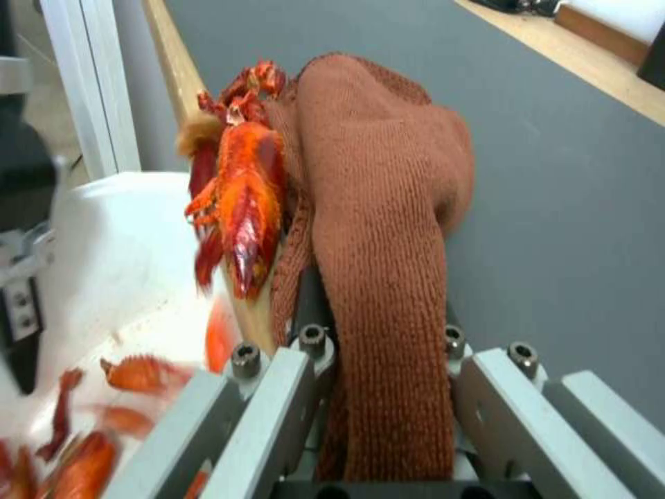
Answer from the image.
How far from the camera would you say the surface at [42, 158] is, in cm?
around 20.4 cm
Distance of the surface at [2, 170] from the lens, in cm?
around 18.6 cm
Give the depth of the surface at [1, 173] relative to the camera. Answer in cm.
around 18.6 cm
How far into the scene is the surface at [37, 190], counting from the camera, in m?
around 0.201 m
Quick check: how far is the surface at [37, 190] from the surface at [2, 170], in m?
around 0.017 m
